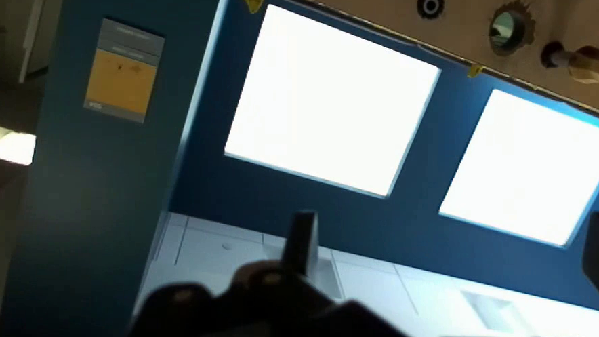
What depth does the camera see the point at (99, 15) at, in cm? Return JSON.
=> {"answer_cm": 211.1}
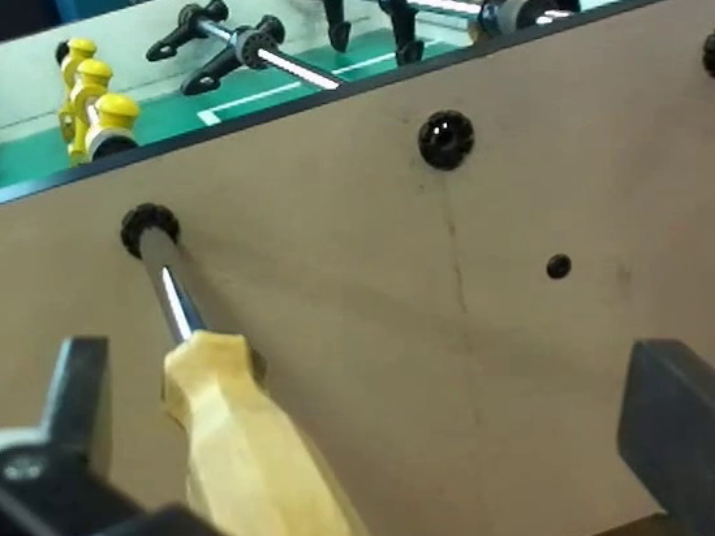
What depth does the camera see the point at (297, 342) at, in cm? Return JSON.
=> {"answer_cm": 47.0}
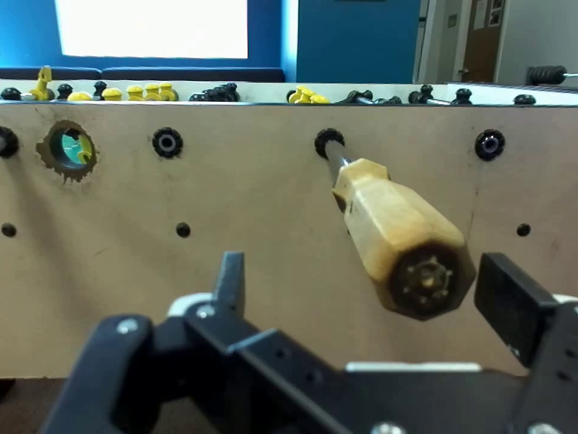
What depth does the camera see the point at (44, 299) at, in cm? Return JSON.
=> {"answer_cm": 42.9}
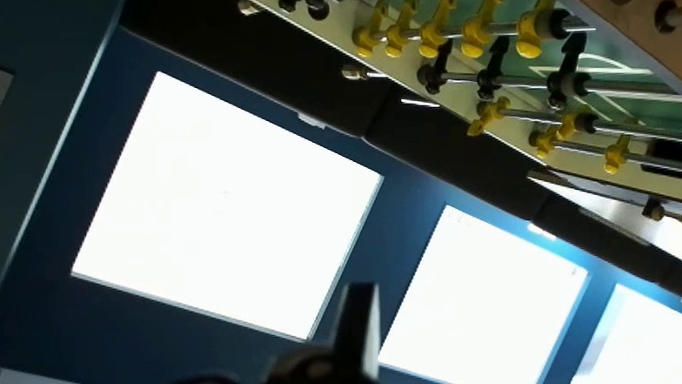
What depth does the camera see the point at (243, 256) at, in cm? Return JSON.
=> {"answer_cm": 334.8}
